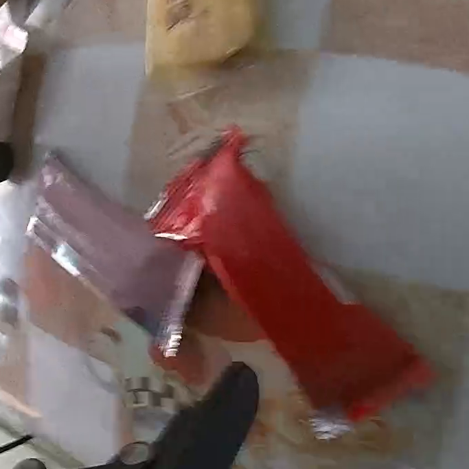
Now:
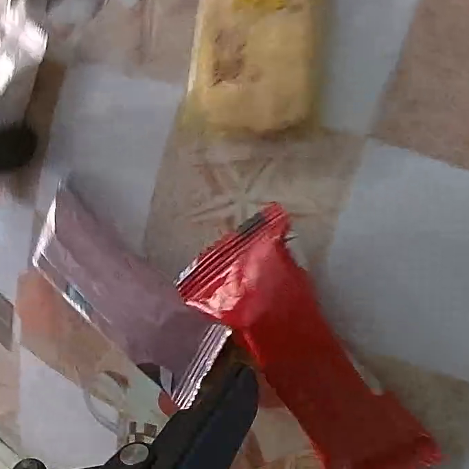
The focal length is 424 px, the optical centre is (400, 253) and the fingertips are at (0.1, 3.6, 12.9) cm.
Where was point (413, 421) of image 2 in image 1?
[399, 341]
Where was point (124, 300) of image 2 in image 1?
[106, 247]
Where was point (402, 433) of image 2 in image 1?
[388, 356]
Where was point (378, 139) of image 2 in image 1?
[327, 51]
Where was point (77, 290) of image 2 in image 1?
[65, 247]
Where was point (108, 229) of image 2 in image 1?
[91, 184]
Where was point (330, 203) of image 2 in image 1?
[289, 119]
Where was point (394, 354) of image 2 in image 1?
[370, 267]
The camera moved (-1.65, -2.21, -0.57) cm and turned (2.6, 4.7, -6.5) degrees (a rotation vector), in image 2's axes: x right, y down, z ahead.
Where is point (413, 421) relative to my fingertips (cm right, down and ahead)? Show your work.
In image 1: (399, 341)
Lens distortion: too large to triangulate
Depth ≈ 11.4 cm
Right of the camera ≈ 0.4 cm
Down from the camera ≈ 4.8 cm
Offset = (right, down, depth) - fingertips = (0.4, 4.8, 11.4) - (0.1, 3.6, 12.9) = (0.3, 1.2, -1.5) cm
If I closed now, would that point be between the fingertips? yes
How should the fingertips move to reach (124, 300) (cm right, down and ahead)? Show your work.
In image 1: (106, 247)
Lens distortion: too large to triangulate
Depth ≈ 11.2 cm
Right of the camera ≈ -8.6 cm
Down from the camera ≈ 1.5 cm
Offset = (right, down, depth) - fingertips = (-8.6, 1.5, 11.2) - (0.1, 3.6, 12.9) = (-8.7, -2.1, -1.7) cm
If I closed now, would that point be between the fingertips? no
